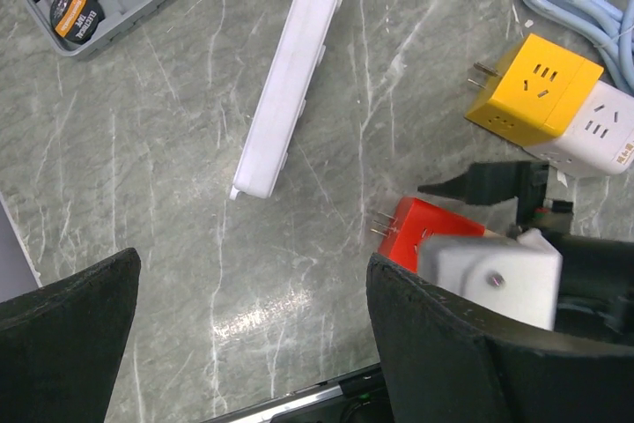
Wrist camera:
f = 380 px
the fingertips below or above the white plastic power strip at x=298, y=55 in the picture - below
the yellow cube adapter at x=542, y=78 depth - 0.281 metres
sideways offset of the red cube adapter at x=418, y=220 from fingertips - right: 0.123 metres
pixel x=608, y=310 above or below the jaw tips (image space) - below
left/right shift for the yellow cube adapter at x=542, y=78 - right: 0.210 metres
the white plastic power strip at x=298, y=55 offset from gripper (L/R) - right: 0.026 metres
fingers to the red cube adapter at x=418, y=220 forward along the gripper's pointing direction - 0.104 metres
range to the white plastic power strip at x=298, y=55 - 0.267 metres
